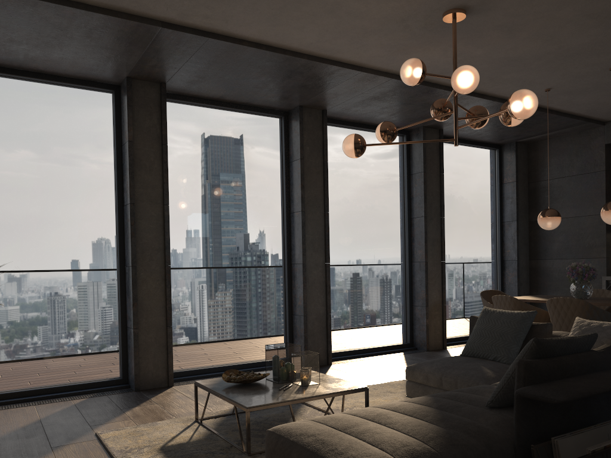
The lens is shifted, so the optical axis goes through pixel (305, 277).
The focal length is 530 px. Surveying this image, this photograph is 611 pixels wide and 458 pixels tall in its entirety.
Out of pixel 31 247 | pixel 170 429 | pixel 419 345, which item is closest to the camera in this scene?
pixel 170 429

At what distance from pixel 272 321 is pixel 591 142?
512cm

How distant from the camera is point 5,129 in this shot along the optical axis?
4746 millimetres

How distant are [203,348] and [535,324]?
3344mm

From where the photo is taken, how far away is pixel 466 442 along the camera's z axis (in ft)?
7.83

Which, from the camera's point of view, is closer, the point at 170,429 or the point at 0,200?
the point at 170,429

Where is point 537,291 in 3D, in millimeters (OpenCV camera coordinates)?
(3577, 216, 8111)

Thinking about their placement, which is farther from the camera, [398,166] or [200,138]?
[398,166]

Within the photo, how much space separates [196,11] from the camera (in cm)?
387

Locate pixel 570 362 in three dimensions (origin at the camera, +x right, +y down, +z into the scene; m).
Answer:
(1.32, 0.43, 2.63)

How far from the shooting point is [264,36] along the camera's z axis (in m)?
4.32

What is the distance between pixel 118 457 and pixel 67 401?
1809mm

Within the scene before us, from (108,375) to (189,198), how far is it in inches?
78.4

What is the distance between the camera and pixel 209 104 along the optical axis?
18.7 feet

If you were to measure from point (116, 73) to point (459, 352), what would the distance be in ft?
17.0

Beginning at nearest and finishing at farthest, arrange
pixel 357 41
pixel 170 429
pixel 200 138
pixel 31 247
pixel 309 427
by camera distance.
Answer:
pixel 309 427 < pixel 170 429 < pixel 357 41 < pixel 31 247 < pixel 200 138

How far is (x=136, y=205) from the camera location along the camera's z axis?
509 centimetres

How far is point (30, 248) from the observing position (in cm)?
485

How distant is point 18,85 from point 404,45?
11.4 feet

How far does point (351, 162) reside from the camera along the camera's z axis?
6.75 m

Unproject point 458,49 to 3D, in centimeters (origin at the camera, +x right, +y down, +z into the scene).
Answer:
(135, -201, 465)

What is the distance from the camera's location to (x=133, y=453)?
327cm

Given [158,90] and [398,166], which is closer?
[158,90]
